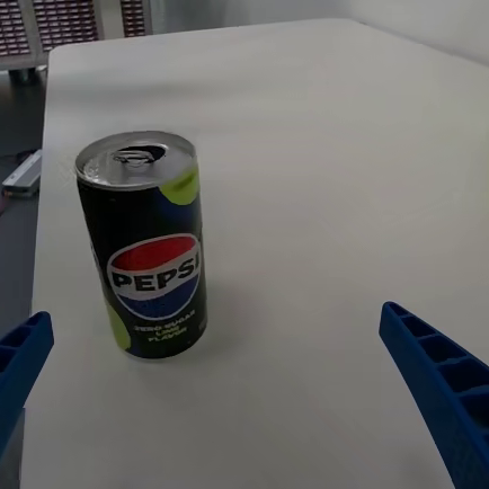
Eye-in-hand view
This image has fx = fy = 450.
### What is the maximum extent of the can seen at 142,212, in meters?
Around 0.109 m long.

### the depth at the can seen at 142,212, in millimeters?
About 172 mm from the camera.

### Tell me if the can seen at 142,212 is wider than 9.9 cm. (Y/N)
N

